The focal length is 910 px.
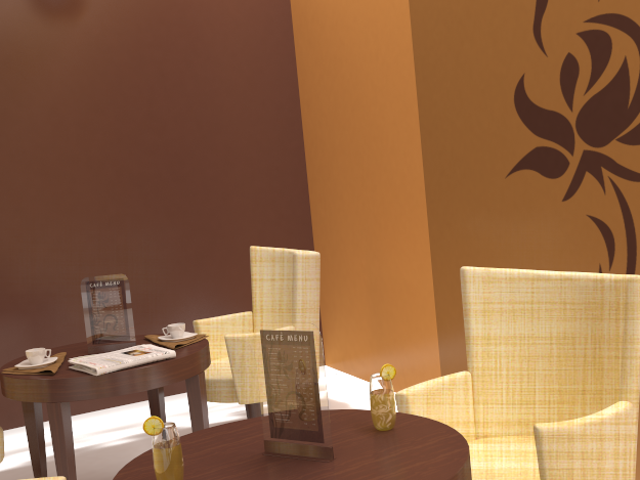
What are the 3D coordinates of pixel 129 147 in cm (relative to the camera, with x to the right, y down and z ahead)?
(-113, -55, 544)

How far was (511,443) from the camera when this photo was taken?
9.34ft

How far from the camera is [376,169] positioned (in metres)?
5.00

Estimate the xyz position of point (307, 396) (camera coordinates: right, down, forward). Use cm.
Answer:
(-3, 38, 222)

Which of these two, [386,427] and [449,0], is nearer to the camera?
[386,427]

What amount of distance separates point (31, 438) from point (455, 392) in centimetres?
210

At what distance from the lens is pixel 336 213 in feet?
18.3

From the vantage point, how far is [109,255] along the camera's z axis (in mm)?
5406

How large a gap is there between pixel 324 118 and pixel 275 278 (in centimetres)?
127

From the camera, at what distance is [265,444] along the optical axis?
2.31 metres

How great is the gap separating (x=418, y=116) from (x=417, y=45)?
0.34 metres

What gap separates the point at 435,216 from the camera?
176 inches

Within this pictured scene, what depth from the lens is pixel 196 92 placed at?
5.60m

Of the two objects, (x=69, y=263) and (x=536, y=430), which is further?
(x=69, y=263)

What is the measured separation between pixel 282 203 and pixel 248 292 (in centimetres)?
61

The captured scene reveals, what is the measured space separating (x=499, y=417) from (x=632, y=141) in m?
1.08

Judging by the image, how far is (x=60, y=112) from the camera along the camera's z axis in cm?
526

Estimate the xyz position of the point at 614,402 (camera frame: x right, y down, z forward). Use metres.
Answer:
(0.87, 0.48, 2.64)

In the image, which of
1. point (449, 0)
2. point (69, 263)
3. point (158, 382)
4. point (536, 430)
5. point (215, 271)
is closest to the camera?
point (536, 430)

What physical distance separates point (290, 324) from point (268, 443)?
1.06 feet

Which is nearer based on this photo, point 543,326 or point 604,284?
point 604,284

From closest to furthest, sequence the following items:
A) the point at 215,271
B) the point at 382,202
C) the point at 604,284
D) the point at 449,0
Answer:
the point at 604,284
the point at 449,0
the point at 382,202
the point at 215,271

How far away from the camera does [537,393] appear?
9.57ft
